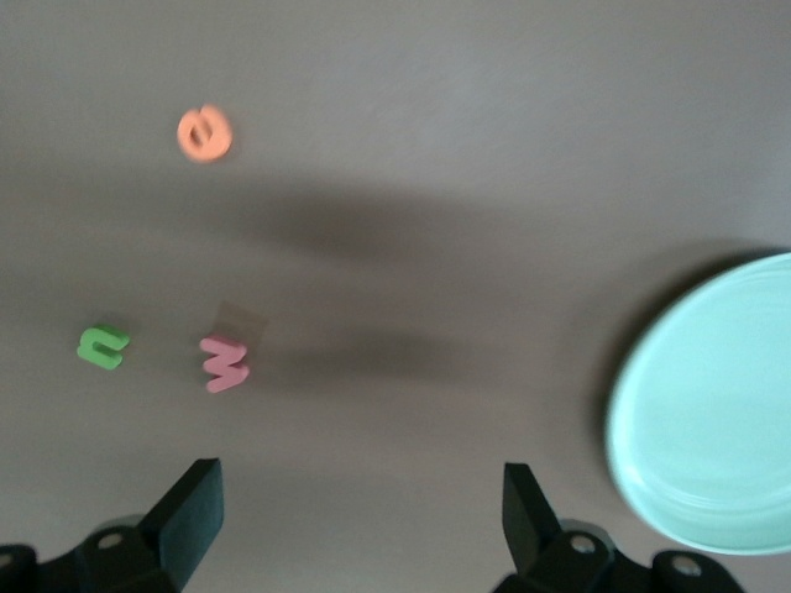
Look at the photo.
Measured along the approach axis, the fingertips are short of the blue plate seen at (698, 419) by 13 cm.
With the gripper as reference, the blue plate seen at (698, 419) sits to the right.
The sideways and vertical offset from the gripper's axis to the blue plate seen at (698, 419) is 20 cm to the right and 3 cm down.
